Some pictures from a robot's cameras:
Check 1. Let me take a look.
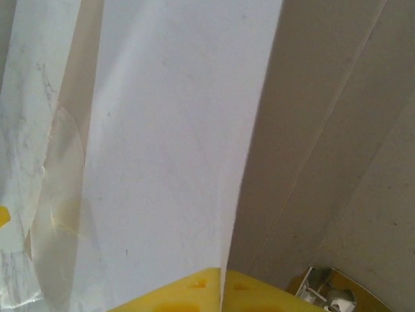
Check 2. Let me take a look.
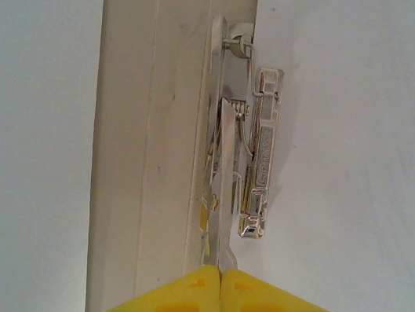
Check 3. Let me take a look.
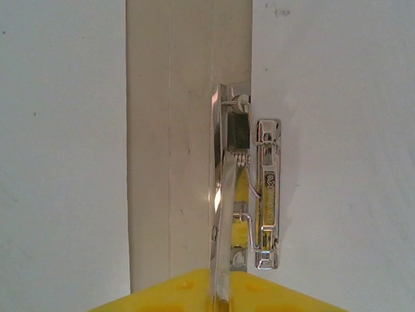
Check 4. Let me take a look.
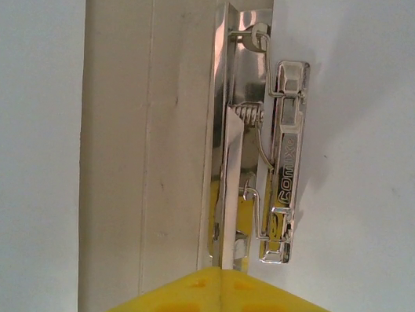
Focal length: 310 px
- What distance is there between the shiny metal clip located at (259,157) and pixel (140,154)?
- About 0.039 m.
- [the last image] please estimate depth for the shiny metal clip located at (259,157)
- Roughly 0.101 m from the viewpoint.
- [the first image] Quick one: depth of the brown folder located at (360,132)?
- Depth: 0.091 m.
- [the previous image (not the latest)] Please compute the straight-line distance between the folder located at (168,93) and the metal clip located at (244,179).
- Approximately 0.053 m.
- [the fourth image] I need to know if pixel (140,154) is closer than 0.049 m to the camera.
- no
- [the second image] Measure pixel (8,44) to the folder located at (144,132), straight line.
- The distance is about 0.061 m.
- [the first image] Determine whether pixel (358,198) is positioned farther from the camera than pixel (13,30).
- no
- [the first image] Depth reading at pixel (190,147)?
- It's 0.147 m away.
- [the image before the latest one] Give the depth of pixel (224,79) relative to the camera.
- 0.141 m from the camera.
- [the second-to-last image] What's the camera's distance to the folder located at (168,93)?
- Roughly 0.143 m.
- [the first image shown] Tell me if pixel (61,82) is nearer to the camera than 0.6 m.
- yes
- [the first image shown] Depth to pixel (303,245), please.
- Its depth is about 0.102 m.
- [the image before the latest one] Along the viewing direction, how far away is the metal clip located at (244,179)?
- About 0.141 m.
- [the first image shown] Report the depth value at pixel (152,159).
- Roughly 0.170 m.
